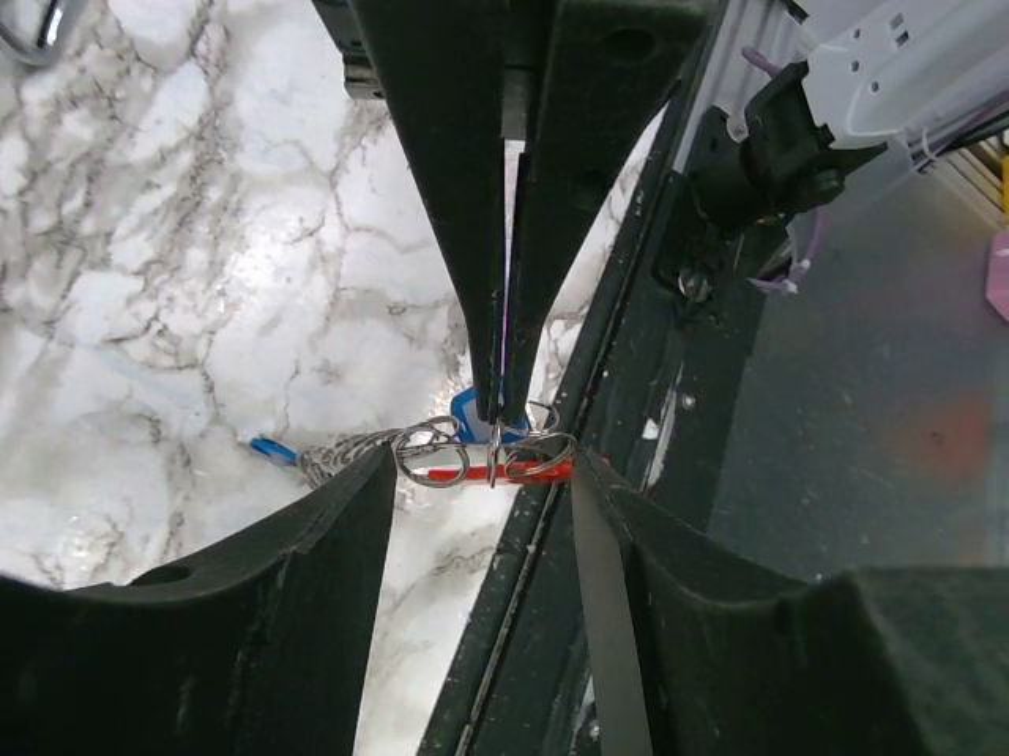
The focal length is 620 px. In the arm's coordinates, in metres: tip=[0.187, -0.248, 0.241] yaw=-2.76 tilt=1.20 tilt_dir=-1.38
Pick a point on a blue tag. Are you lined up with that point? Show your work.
Blue tag: pixel (475, 432)
Where the gripper would land if it went straight down: (322, 519)
Offset right in the image ≈ 0.009 m
Offset up in the image ≈ 0.012 m
Image right, in the arm's axes = (cos(yaw), sin(yaw)) = (cos(-2.76), sin(-2.76)) = (-0.928, -0.372)
Image up, in the arm's axes = (-sin(yaw), cos(yaw)) = (0.372, -0.928)
Move = offset right × image right + offset up × image up = 0.009 × (-0.928, -0.372) + 0.012 × (0.372, -0.928) = (-0.004, -0.014) m
Goal = tip + move = (0.187, -0.248) + (-0.004, -0.014) = (0.183, -0.262) m
Distance to move = √((-0.004)² + (-0.014)²) = 0.015 m
Lined up (within 0.02 m)? 0.015 < 0.02, so yes
